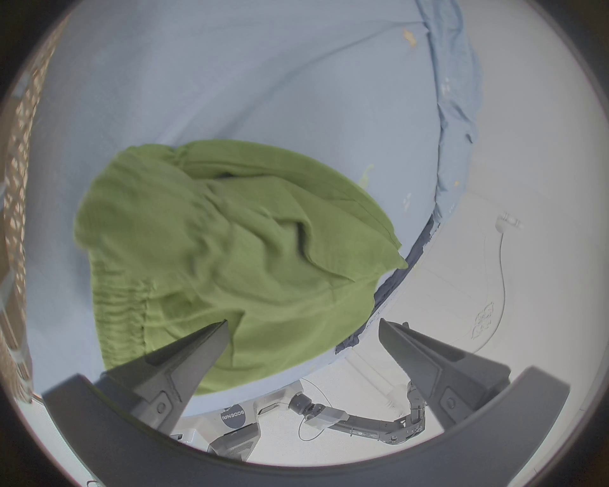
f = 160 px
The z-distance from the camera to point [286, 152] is 10.3cm.
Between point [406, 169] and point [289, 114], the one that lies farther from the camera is point [406, 169].
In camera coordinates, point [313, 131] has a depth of 11.2cm.
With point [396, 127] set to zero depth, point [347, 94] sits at -6.4cm.
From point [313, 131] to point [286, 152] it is 3.2cm.
